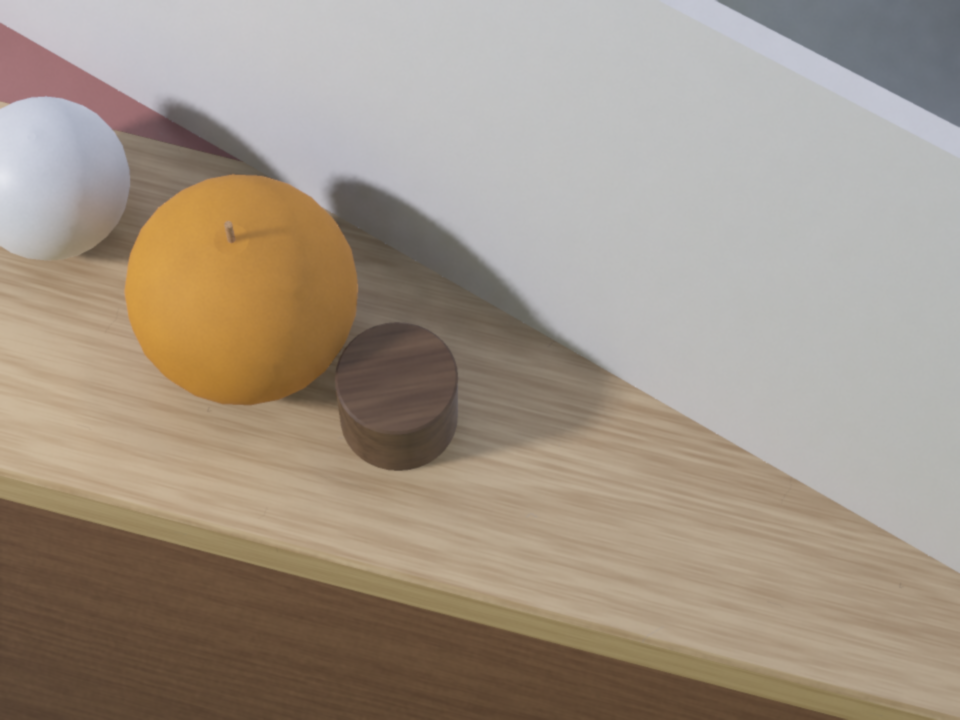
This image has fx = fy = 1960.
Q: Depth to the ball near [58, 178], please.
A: 25.9 inches
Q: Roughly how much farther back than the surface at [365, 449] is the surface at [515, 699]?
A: 33.7 inches
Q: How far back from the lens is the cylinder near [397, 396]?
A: 25.4 inches
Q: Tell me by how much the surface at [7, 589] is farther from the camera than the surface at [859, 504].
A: 34.9 inches
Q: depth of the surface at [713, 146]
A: 20.8 inches
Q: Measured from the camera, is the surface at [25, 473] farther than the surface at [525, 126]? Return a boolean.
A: true
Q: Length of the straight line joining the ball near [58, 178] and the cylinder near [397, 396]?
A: 5.4 inches
